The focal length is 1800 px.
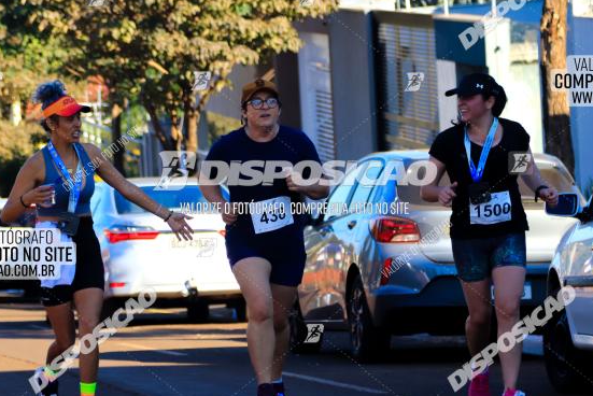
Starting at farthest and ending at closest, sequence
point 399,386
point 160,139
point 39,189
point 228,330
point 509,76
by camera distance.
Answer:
point 160,139, point 509,76, point 228,330, point 399,386, point 39,189

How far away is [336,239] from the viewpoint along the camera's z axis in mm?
15648

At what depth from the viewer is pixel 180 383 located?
529 inches

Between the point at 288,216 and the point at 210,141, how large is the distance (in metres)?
46.9

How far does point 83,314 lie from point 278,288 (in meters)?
1.29

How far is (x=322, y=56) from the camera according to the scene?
4270 cm

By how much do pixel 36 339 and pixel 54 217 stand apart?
1064 centimetres

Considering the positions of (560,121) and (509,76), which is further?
(509,76)

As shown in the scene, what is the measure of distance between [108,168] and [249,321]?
4.11ft

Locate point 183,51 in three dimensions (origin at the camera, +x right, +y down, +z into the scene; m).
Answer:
(-2.03, -2.64, 32.38)

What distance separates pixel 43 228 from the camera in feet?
33.0

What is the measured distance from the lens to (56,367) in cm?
1024

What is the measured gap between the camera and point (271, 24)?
110 ft

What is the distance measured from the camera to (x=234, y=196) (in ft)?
35.0

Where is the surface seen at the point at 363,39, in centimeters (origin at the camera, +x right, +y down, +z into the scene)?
(142, -338, 3832)

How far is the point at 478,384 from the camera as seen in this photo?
10.7 m

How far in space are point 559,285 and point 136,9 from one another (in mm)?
20817

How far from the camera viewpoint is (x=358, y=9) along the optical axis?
38229 millimetres

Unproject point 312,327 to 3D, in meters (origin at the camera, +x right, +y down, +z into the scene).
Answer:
(0.15, 1.19, 16.52)

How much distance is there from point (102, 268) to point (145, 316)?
14.6 meters

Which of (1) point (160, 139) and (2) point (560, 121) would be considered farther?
(1) point (160, 139)

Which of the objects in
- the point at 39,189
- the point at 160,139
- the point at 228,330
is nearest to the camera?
the point at 39,189

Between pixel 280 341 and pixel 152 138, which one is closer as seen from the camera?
pixel 280 341
